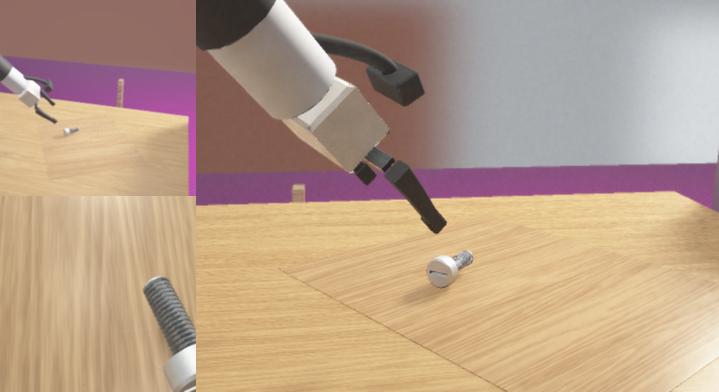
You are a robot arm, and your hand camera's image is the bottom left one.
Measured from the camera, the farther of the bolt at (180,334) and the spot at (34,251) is the spot at (34,251).
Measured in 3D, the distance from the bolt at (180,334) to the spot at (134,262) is 6.8 cm.
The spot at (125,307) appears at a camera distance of 22.1 cm.
